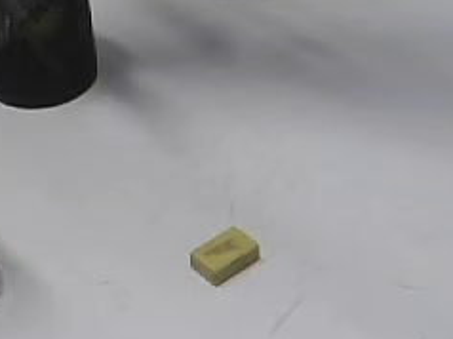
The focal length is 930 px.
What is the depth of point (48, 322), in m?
0.484
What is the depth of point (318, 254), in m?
0.503
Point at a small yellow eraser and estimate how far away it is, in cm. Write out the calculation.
Position in the image: (229, 252)
Edges: (197, 272), (252, 238)
Size in the image = sqrt((252 - 197)^2 + (272 - 238)^2) = 65 px
Real size: about 3.6 cm
Depth = focal length * real size / size in the image = 930 * 3.6 / 65 = 51.5 cm
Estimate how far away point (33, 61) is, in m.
0.600
